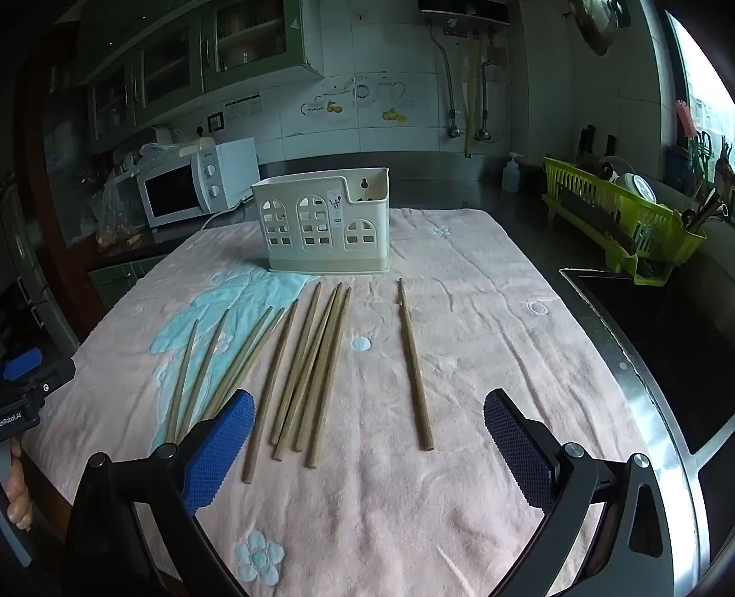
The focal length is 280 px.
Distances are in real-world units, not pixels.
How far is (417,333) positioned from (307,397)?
0.134m

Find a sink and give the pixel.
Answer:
(643, 331)

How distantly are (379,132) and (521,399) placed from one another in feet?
3.713

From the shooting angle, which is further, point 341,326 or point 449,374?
point 341,326

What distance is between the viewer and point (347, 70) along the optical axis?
82.4 centimetres

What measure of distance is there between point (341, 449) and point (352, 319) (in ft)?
0.524

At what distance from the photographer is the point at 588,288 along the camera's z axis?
38.3 centimetres

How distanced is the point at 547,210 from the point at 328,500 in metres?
0.980

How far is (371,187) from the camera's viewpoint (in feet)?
1.264

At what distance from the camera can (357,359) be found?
277 millimetres

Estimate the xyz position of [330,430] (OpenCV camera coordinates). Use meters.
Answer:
(-0.030, 0.097, 0.217)

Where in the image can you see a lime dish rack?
(619, 220)

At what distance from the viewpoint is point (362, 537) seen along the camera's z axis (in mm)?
145

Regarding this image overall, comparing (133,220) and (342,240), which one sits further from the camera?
(133,220)

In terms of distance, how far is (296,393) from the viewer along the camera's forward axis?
24.2 cm

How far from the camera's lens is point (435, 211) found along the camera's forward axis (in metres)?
0.632

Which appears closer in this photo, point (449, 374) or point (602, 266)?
point (449, 374)

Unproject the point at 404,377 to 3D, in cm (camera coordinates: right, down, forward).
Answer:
(3.5, 5.9, 25.6)

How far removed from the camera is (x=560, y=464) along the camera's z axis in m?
0.057
